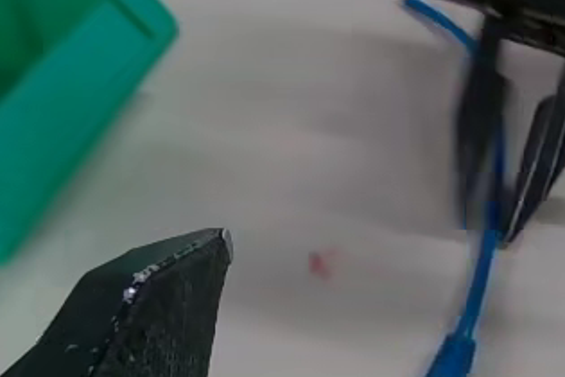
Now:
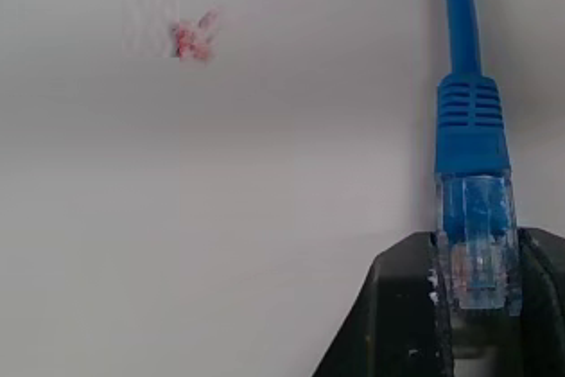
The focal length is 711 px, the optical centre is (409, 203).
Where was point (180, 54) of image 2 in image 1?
[324, 267]
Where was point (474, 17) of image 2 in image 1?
[489, 292]
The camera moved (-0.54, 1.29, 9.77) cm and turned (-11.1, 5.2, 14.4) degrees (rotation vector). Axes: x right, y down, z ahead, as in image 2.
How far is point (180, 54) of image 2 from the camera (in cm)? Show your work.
Same point in image 1: (324, 267)
Lens distortion: small
Corrected for the turn = (324, 267) rotated by (11.1, -5.2, -14.4) degrees = (260, 158)
Shift in y = 158 - 54 = 104 px
Pixels from centre = 158 - 203 = -45 px
Depth = (focal length × move down - pixels from centre × move ahead) / shift = (711 × 1.29 - (-45) × 9.77) / 104 = (917.19 - (-439.65)) / 104 = 1356.84 / 104 = 13.0 cm
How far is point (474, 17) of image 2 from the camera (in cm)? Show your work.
Same point in image 1: (489, 292)
Lens distortion: small
Corrected for the turn = (489, 292) rotated by (11.1, -5.2, -14.4) degrees = (427, 141)
Shift in y = 141 - 17 = 124 px
Pixels from centre = 141 - 203 = -62 px
Depth = (focal length × move down - pixels from centre × move ahead) / shift = (711 × 1.29 - (-62) × 9.77) / 124 = (917.19 - (-605.74)) / 124 = 1522.93 / 124 = 12.3 cm
